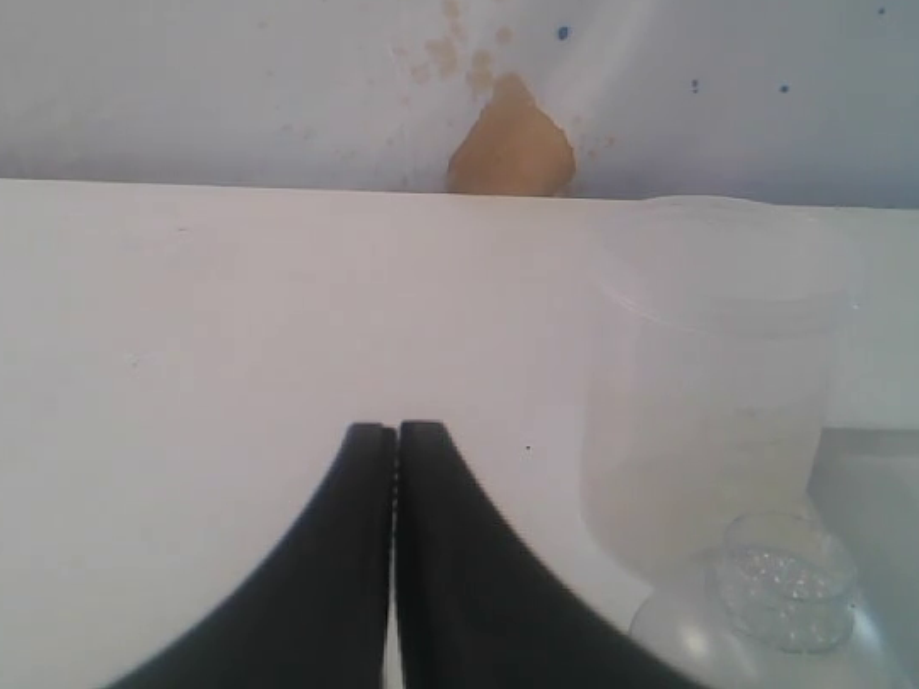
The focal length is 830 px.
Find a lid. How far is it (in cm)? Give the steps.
Location: (775, 598)
Opposite edges: (742, 517), (829, 648)
Span in pixels = √((829 - 742)² + (648 - 517)²) = 157 px
Physical span ≈ 5.1 cm
Distance from the camera = focal length · physical span / span in pixels = 830 · 5.1 / 157 = 27.0 cm
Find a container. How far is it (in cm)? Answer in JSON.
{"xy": [716, 369], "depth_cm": 29.4}
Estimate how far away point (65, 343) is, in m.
0.52
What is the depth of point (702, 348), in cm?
29.1
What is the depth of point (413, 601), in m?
0.09
